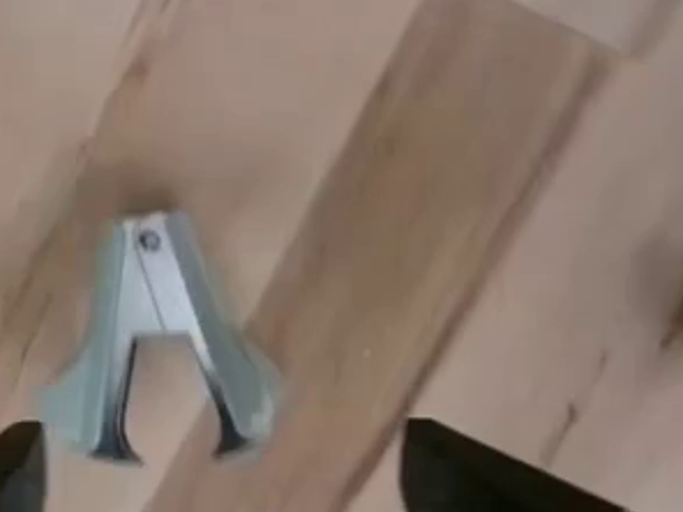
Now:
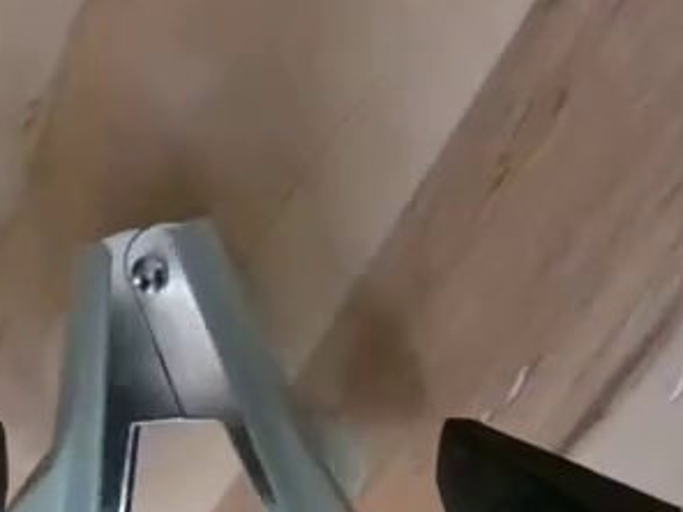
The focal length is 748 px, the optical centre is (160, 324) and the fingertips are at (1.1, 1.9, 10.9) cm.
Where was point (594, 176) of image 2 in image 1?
[417, 193]
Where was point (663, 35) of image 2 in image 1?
[446, 114]
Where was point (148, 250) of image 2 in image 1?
[149, 228]
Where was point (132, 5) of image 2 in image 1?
[145, 88]
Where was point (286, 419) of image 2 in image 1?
[233, 343]
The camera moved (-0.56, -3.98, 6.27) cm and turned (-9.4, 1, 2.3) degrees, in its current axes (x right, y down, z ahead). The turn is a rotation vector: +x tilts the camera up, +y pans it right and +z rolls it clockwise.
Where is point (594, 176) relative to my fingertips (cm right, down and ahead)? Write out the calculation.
In image 1: (417, 193)
Lens distortion: small
Without the rotation = (417, 193) rotated by (9.4, -1, -2.3) degrees = (405, 52)
Disparity in x = 405 - 594 = -189 px
Pixels from centre = 405 - 160 = 245 px
Depth = (focal length * move right - pixels from centre * move ahead) / disparity = (748 * (-0.56) - 245 * 6.27) / (-189) = (-418.88 - 1536.15) / (-189) = -1955.03 / (-189) = 10.3 cm
Right of the camera = (x - centre x) * depth / focal length = (594 - 160) * 10.3 / 748 = 6.0 cm
Down from the camera = (y - centre y) * depth / focal length = (176 - 324) * 10.3 / 748 = -2.0 cm
Offset = (right, down, depth) - fingertips = (6.0, -2.0, 10.3) - (1.1, 1.9, 10.9) = (4.9, -3.9, -0.6) cm
Is that point where the fingertips would close? no
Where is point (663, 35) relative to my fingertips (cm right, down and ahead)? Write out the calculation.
In image 1: (446, 114)
Lens distortion: small
Without the rotation = (446, 114) rotated by (9.4, -1, -2.3) degrees = (437, -36)
Disparity in x = 437 - 663 = -226 px
Pixels from centre = 437 - 160 = 277 px
Depth = (focal length * move right - pixels from centre * move ahead) / disparity = (748 * (-0.56) - 277 * 6.27) / (-226) = (-418.88 - 1736.79) / (-226) = -2155.67 / (-226) = 9.5 cm
Right of the camera = (x - centre x) * depth / focal length = (663 - 160) * 9.5 / 748 = 6.4 cm
Down from the camera = (y - centre y) * depth / focal length = (35 - 324) * 9.5 / 748 = -3.7 cm
Offset = (right, down, depth) - fingertips = (6.4, -3.7, 9.5) - (1.1, 1.9, 10.9) = (5.3, -5.6, -1.4) cm
Is that point where the fingertips would close? no
